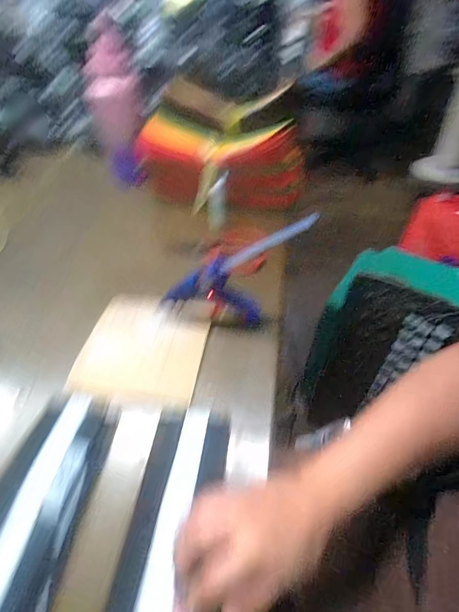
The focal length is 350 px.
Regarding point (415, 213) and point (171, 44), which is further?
point (415, 213)

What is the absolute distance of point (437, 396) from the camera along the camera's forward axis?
347 mm

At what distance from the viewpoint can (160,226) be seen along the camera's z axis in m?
0.761

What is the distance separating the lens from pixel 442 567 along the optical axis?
0.299 metres

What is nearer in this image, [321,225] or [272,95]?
[272,95]

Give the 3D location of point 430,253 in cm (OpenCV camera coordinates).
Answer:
(93.7, -24.4, 164.4)

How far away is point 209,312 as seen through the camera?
0.493m

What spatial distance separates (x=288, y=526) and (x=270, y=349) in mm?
234

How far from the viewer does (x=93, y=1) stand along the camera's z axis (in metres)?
0.700

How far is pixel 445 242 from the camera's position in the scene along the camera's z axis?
1.558m

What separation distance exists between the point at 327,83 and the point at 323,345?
1330 millimetres

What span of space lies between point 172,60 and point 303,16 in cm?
129.2

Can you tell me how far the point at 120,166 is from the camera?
0.735m

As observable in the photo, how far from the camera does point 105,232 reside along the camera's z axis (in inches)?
31.03

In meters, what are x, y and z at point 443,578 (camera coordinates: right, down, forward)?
(0.179, 0.228, 0.295)

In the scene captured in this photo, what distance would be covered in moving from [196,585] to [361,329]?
67.4 centimetres

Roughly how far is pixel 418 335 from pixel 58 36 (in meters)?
1.005

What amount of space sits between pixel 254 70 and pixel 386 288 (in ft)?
1.686

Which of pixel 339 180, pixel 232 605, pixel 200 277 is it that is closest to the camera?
pixel 232 605

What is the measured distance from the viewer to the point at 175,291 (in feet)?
1.616

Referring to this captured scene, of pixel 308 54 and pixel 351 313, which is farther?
pixel 308 54

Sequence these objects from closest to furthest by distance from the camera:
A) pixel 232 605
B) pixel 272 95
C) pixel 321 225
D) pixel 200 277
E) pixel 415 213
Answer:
1. pixel 232 605
2. pixel 200 277
3. pixel 272 95
4. pixel 321 225
5. pixel 415 213

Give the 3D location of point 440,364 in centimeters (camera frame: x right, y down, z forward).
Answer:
(21.5, 6.0, 36.0)
